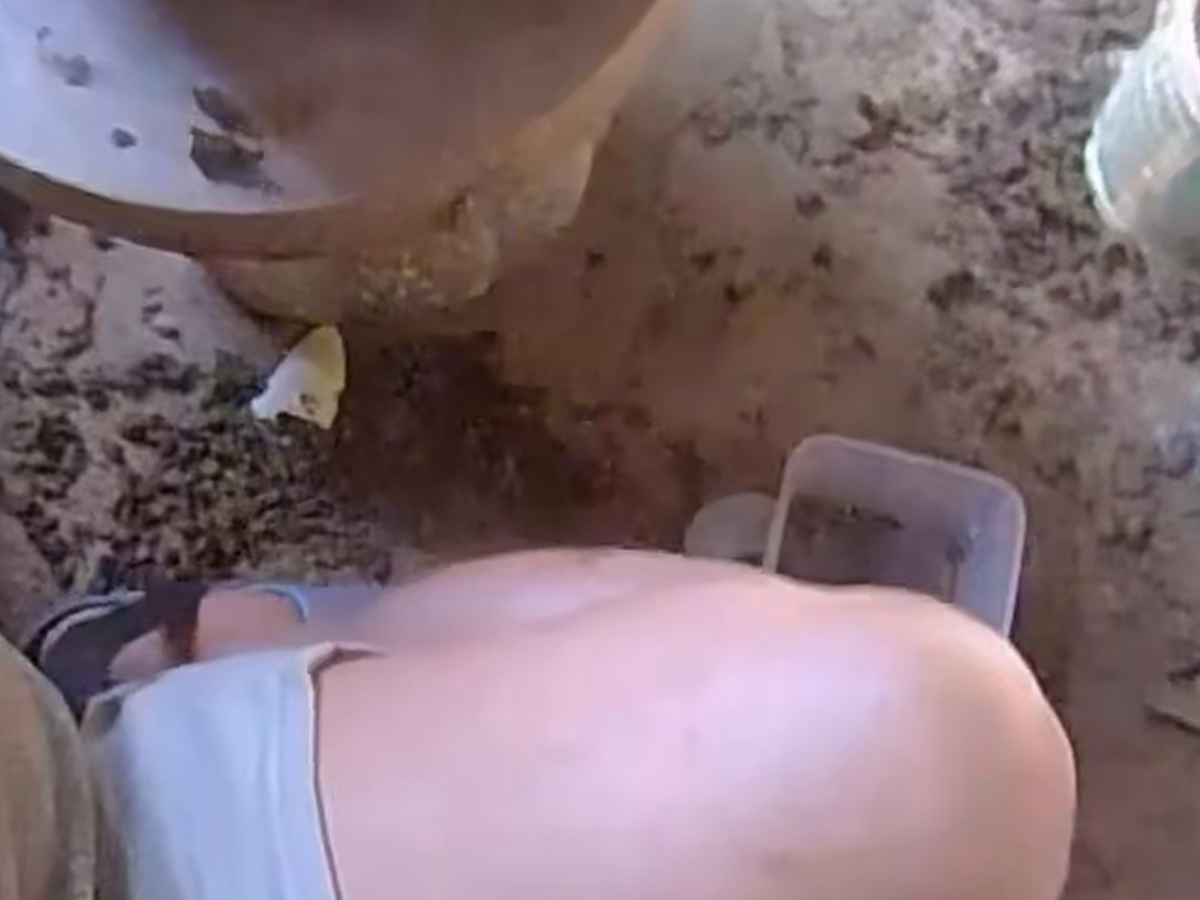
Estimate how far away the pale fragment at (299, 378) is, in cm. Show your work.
Opposite edges: (322, 325), (322, 431)
Physical span: about 6.6 cm
Apparent span = 431 - 325 = 106 px
Focal length: about 1320 px
Distance from the camera = focal length * physical span / apparent span = 1320 * 6.6 / 106 = 82.2 cm
